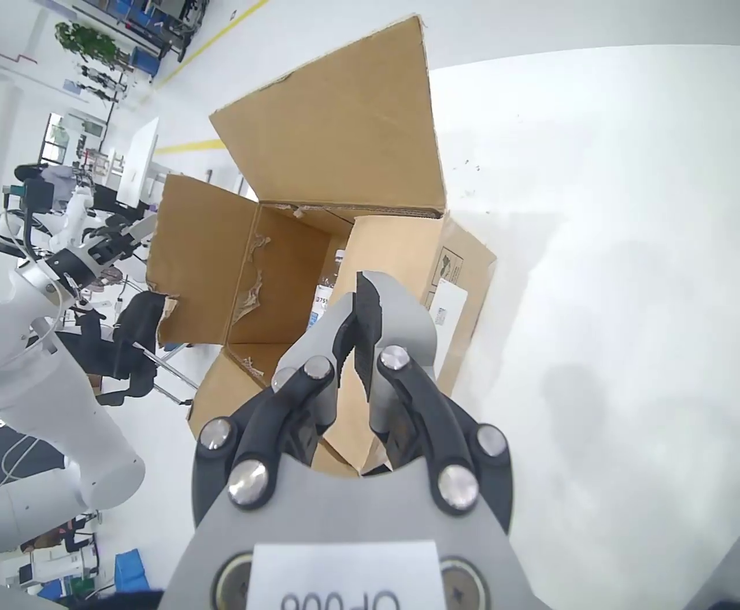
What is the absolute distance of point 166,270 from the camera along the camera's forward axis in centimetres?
35.6

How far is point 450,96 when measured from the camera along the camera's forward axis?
1.311ft

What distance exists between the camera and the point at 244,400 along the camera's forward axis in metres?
0.348

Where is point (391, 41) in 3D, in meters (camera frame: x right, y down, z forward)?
(0.018, -0.147, 0.153)

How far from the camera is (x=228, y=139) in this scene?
1.093 ft

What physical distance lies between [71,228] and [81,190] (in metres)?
0.247

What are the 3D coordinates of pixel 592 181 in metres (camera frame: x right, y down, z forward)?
(0.247, -0.121, 0.278)

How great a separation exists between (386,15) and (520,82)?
158.9cm

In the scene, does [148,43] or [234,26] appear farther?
[148,43]

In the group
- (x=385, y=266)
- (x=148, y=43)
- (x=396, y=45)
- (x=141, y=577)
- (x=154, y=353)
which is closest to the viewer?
(x=396, y=45)

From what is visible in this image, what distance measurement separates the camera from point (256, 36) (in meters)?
2.343

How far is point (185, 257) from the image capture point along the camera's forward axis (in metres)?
0.365

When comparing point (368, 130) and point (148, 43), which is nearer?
point (368, 130)

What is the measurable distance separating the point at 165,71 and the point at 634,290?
6.515 meters

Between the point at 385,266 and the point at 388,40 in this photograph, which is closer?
the point at 388,40

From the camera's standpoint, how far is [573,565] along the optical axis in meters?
0.247

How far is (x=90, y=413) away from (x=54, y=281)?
0.202 meters

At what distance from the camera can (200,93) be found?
3041mm

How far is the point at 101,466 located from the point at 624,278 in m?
0.734

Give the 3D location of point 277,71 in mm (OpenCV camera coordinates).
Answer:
(-627, -1685, 2014)

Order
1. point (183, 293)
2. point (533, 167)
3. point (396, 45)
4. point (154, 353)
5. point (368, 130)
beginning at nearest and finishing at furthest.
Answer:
point (396, 45)
point (368, 130)
point (533, 167)
point (183, 293)
point (154, 353)

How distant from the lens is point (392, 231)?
0.807ft

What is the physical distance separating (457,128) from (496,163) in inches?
3.46
